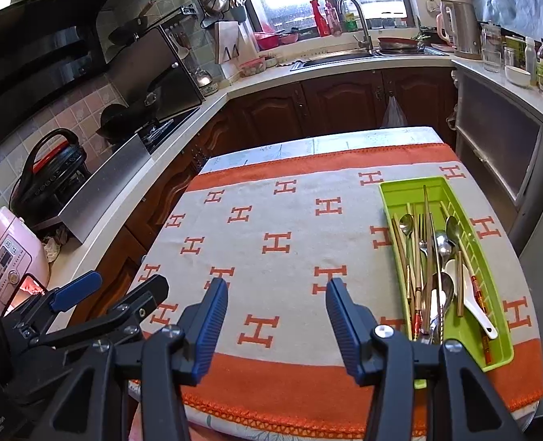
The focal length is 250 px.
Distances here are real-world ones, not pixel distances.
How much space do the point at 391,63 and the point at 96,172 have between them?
112.7 cm

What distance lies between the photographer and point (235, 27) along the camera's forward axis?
106.6 centimetres

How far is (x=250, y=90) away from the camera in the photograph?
3.344ft

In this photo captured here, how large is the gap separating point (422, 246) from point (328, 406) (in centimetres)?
23.9

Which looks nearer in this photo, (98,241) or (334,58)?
(98,241)

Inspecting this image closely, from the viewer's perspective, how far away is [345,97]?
966mm

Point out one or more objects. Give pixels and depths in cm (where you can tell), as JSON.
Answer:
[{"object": "lime green utensil tray", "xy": [498, 333]}, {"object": "sink", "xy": [358, 53]}, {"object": "white ceramic spoon", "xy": [469, 297], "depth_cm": 21.4}, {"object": "kettle", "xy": [461, 34]}]

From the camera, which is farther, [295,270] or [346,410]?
[295,270]

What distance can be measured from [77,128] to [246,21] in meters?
1.17

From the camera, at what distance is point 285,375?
244 mm

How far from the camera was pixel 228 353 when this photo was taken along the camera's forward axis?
0.935ft

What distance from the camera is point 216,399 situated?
0.784 feet

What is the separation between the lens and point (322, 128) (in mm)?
1091

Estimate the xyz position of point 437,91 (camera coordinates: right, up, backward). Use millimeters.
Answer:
(751, 589, -821)

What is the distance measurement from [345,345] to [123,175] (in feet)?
2.19

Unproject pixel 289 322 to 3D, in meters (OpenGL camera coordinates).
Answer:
(0.022, -0.130, -0.294)

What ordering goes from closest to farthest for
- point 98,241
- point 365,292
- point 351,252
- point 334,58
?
point 365,292, point 351,252, point 98,241, point 334,58

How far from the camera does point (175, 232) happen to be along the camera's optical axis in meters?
0.51
